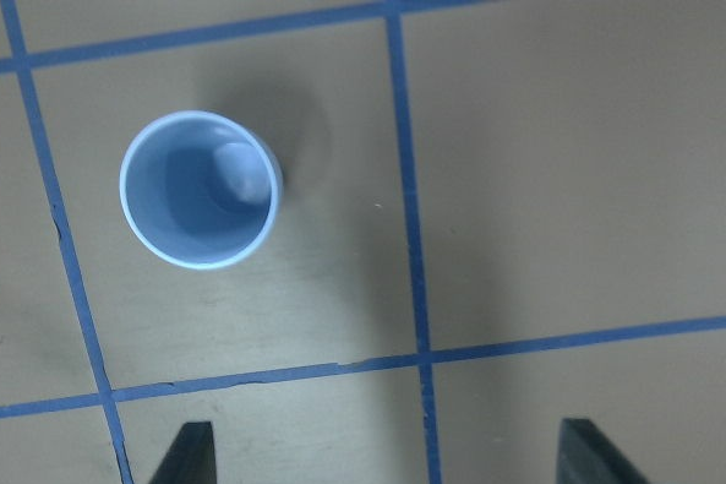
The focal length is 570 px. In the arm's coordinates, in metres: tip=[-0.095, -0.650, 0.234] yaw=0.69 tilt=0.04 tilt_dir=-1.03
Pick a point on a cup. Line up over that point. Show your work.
Cup: pixel (200, 178)
Where the gripper would land: (370, 260)
Offset right in the picture ≈ -0.114 m
Offset up in the picture ≈ 0.059 m
Picture right, in the arm's axes = (cos(yaw), sin(yaw)) = (cos(0.69), sin(0.69)) = (0.771, 0.637)
Picture up, in the arm's axes = (-sin(yaw), cos(yaw)) = (-0.637, 0.771)
Move = offset right * picture right + offset up * picture up = -0.114 * (0.771, 0.637) + 0.059 * (-0.637, 0.771) = (-0.125, -0.027) m
Target = tip + move = (-0.095, -0.650) + (-0.125, -0.027) = (-0.220, -0.677) m
Distance to move = sqrt((-0.125)^2 + (-0.027)^2) = 0.128 m
Lined up before moving (within 0.02 m)? 0.128 >= 0.02, so no
